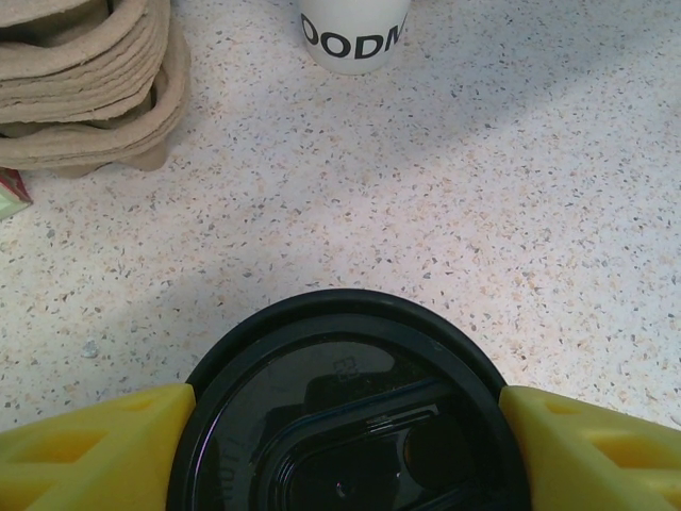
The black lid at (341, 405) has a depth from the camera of 3.5 in.
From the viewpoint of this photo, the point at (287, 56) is 10.9 in away.
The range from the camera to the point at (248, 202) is 9.1 in.
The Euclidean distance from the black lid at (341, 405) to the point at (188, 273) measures 5.9 in.
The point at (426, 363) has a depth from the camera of 3.5 in.
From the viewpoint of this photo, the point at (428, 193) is 9.4 in away.
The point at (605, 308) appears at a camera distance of 8.4 in.
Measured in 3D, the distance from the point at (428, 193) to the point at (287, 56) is 5.3 in.
